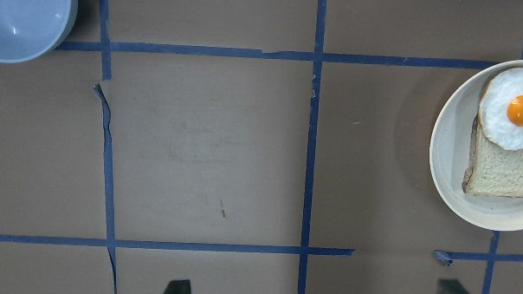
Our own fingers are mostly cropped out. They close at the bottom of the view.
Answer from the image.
Determine how far the end effector tips are from the egg-topped slice seen at (x=516, y=105). (Unit: cm) 39.2 centimetres
What is the depth gap between the gripper fingertips and the bread seen at (x=499, y=172), along the approach direction only? (Unit: cm) 31.2 centimetres
How far is the plate seen at (x=497, y=213) displaced sideways from the gripper fingers? (Unit: cm) right 25.7 centimetres
How far forward, along the gripper's axis, is the plate seen at (x=497, y=213) from the tips of the jaws? (Unit: cm) 32.9 centimetres
Which direction and how far sideways to align the fingertips with the bread seen at (x=499, y=172)? (Unit: cm) right 24.7 centimetres
